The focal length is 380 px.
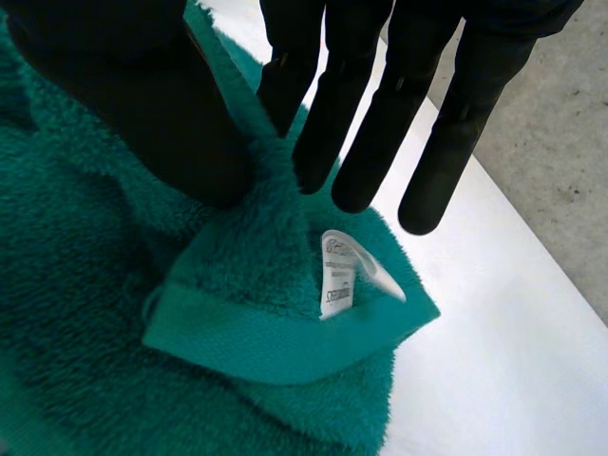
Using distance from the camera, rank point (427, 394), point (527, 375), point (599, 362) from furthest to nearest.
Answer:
point (599, 362)
point (527, 375)
point (427, 394)

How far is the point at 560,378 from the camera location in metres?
0.36

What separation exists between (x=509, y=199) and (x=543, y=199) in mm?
46

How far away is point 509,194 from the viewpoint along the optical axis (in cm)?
58.6

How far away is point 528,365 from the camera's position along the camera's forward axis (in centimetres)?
33.2

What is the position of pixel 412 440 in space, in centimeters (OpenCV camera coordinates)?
(6.6, 12.7, 21.9)

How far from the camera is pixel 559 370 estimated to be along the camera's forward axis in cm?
36.2

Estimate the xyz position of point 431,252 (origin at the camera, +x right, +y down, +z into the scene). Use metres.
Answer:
(0.119, 0.025, 0.339)

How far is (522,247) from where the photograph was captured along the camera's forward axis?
1.639ft

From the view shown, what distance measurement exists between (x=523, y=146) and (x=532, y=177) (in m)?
0.05

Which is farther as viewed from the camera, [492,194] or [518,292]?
[492,194]

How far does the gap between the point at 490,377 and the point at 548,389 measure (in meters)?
0.09

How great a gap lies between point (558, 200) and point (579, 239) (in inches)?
2.47

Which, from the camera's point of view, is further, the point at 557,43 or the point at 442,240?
the point at 557,43

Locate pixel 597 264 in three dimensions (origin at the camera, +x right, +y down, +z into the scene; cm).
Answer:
(42.3, 5.7, 52.9)

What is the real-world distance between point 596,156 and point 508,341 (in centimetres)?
34.0

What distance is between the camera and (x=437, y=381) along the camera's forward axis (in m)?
0.26

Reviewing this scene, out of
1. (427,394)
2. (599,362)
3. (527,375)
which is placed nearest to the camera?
(427,394)

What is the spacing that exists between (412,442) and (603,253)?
18.86 inches

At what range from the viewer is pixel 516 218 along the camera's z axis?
55.8 cm

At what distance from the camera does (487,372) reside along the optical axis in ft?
0.96

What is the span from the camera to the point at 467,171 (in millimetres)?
537

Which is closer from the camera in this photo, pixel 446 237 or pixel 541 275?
pixel 446 237
